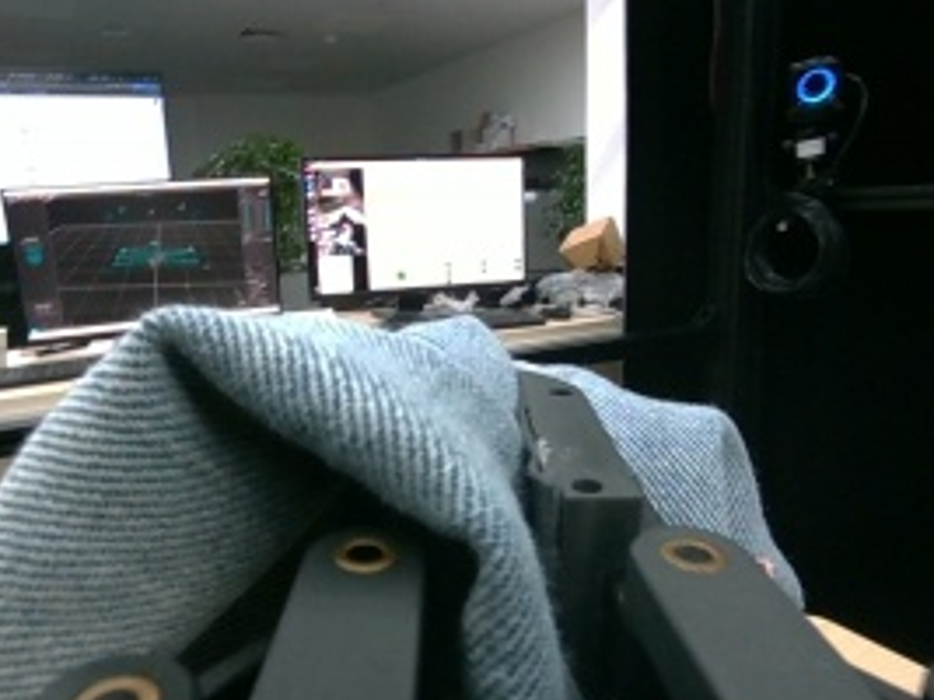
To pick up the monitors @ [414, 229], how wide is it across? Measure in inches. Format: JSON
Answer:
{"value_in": 13.5}
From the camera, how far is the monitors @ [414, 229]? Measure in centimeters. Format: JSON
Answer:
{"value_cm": 199.0}
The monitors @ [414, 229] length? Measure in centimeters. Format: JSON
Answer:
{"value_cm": 58.0}
